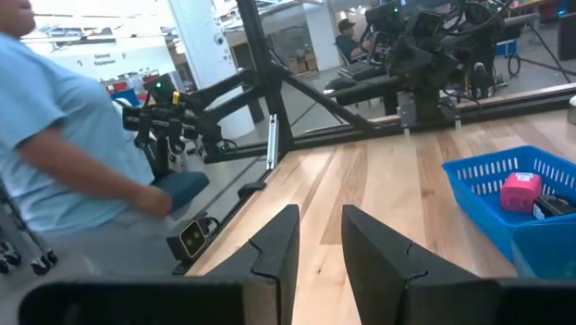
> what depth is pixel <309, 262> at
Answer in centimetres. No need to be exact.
Approximately 38 cm.
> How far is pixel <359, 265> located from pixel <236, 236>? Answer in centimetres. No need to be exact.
Around 42 cm.
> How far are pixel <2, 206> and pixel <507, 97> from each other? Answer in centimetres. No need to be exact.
approx 308 cm
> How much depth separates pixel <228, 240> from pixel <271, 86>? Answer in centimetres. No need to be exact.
Roughly 29 cm farther from the camera.
